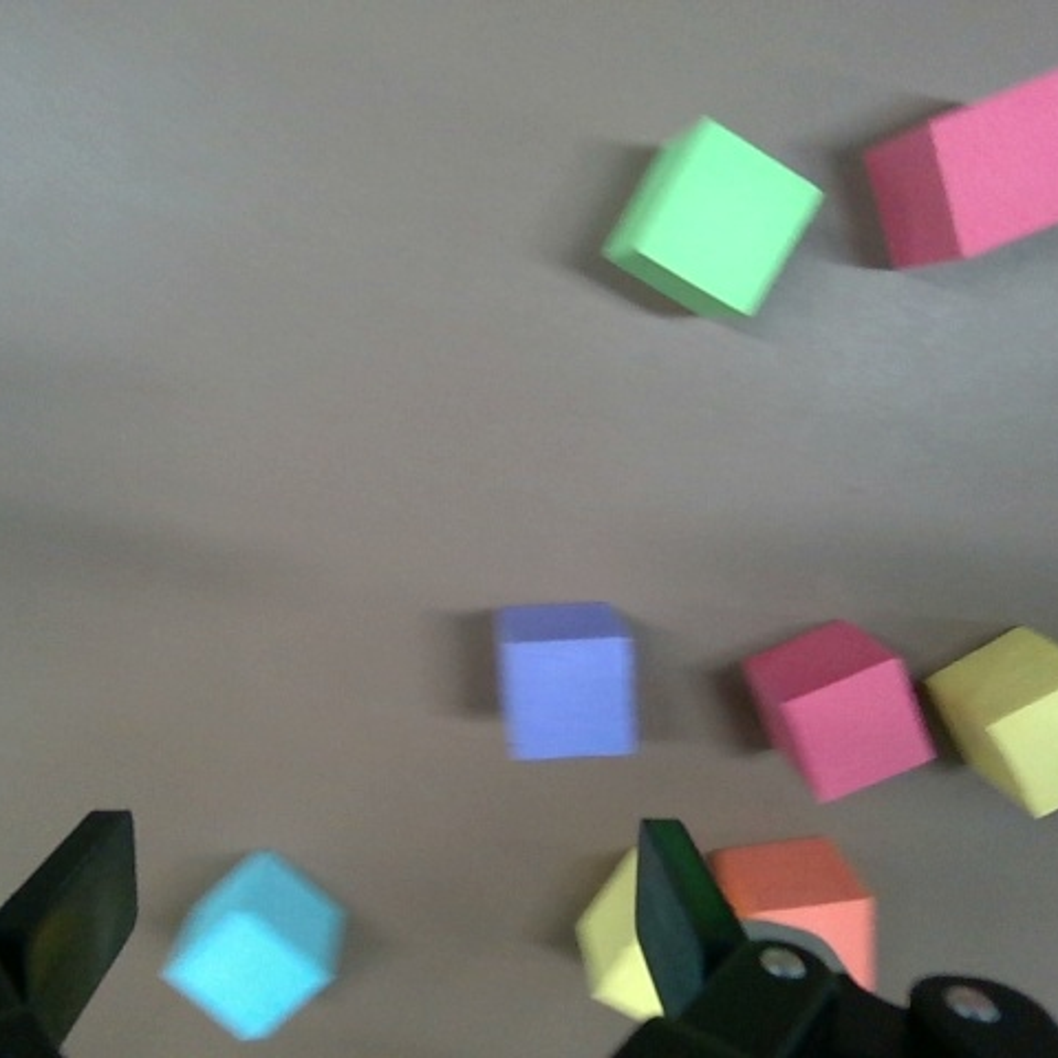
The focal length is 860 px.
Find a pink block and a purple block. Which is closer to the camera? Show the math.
Pink block: pixel (995, 170), depth ~ 36.0 cm
Purple block: pixel (563, 651), depth ~ 41.2 cm
Compare the depths: 36.0 < 41.2
Answer: pink block
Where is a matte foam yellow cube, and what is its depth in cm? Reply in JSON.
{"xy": [1034, 715], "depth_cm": 41.9}
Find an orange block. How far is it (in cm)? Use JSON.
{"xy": [799, 882], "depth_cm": 46.5}
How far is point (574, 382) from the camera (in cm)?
44.1
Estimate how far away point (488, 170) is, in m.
0.42
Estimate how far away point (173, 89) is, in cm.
40.9
